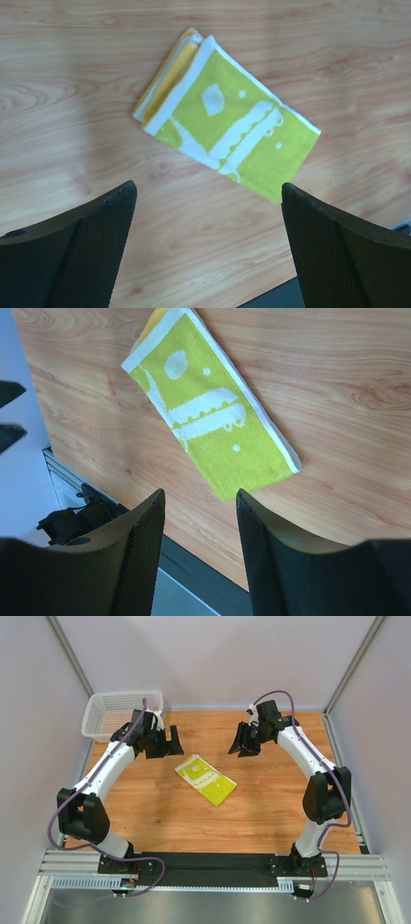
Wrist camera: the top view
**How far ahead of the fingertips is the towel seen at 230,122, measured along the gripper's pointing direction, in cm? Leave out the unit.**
15.8

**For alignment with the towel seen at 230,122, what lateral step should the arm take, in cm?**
2.7 to the right

